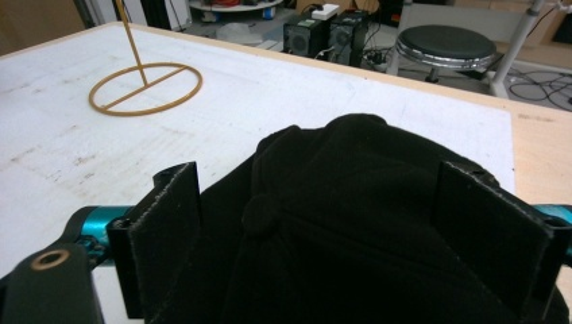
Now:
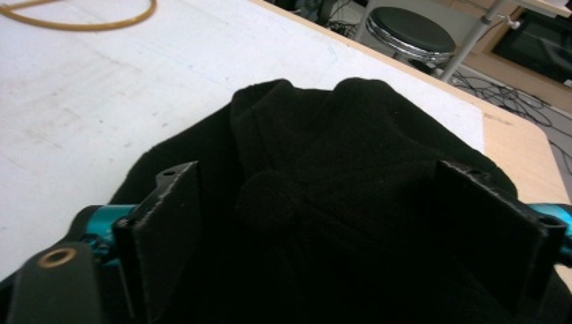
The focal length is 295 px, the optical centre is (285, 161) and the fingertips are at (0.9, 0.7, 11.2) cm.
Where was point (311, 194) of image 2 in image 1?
[286, 206]
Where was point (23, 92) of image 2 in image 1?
[118, 165]
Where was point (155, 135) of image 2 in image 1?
[207, 183]
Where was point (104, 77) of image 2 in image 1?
[168, 145]
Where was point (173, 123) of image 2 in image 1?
[219, 172]
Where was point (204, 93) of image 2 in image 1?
[242, 144]
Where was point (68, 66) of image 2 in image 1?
[144, 142]
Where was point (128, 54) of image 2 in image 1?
[184, 124]
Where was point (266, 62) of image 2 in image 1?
[292, 109]
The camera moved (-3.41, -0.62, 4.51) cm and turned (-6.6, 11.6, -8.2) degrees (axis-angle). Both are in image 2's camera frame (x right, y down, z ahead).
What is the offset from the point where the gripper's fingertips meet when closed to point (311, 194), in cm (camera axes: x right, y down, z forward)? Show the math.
Same point in image 1: (286, 206)
Lens distortion: small
Without the rotation = (286, 206) rotated by (6.6, -11.6, 8.2) degrees = (222, 168)
Shift in x = 222 − 311 = -89 px
Pixels from centre = 222 − 285 = -63 px
Depth = (focal length × move right − pixels from centre × move ahead) / shift = (295 × (-3.41) − (-63) × 4.51) / (-89) = (-1005.95 − (-284.13)) / (-89) = -721.82 / (-89) = 8.1 cm
Right of the camera = (x − centre x) × depth / focal length = (311 − 285) × 8.1 / 295 = 0.7 cm
Down from the camera = (y − centre y) × depth / focal length = (194 − 161) × 8.1 / 295 = 0.9 cm
Offset = (right, down, depth) − fingertips = (0.7, 0.9, 8.1) − (0.9, 0.7, 11.2) = (-0.2, 0.2, -3.1) cm
If I closed now, would that point be between the fingertips? maybe
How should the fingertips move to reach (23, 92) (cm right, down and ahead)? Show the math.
Same point in image 1: (118, 165)
Lens distortion: small
Without the rotation = (118, 165) rotated by (6.6, -11.6, 8.2) degrees = (29, 96)
Shift in x = 29 − 23 = 6 px, too small to triangulate
Depth by eye ≈ 21.9 cm
Right of the camera ≈ -19.7 cm
Down from the camera ≈ -5.2 cm
Offset = (right, down, depth) − fingertips = (-19.7, -5.2, 21.9) − (0.9, 0.7, 11.2) = (-20.6, -5.9, 10.7) cm
If I closed now, would that point be between the fingertips? no
